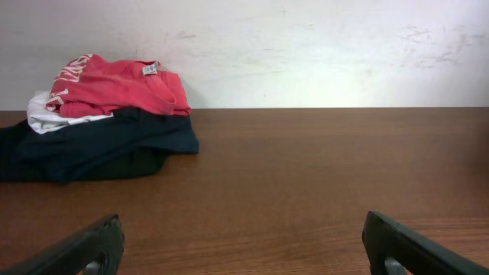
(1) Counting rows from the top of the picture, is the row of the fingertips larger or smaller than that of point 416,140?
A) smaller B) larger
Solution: B) larger
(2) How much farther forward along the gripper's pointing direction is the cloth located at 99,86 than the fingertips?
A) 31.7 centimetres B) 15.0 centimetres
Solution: A) 31.7 centimetres
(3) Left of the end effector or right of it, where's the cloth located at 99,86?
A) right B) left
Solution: B) left
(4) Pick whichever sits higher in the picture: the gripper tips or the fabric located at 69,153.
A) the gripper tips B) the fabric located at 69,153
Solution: B) the fabric located at 69,153
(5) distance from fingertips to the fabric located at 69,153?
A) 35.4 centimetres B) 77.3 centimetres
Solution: A) 35.4 centimetres
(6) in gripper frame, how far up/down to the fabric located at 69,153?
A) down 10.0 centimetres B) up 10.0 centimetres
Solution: A) down 10.0 centimetres
